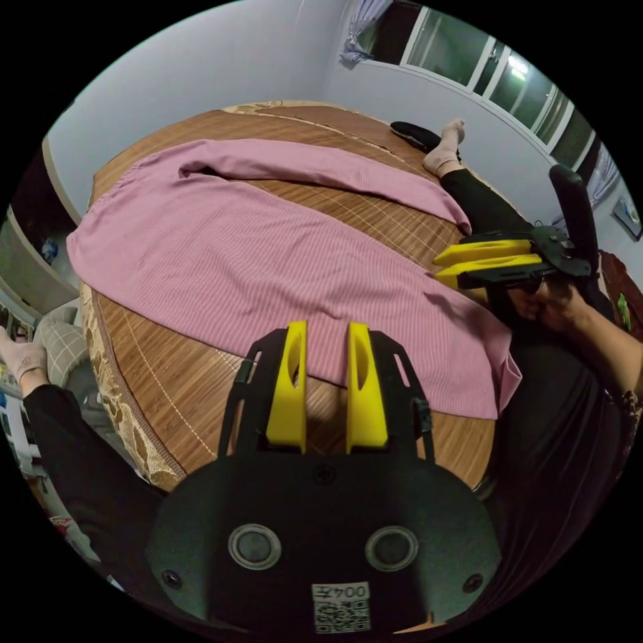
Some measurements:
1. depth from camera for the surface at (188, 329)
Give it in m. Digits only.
0.175
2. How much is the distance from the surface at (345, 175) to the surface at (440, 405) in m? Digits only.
0.455
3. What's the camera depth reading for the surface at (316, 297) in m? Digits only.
0.203
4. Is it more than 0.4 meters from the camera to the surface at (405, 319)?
No
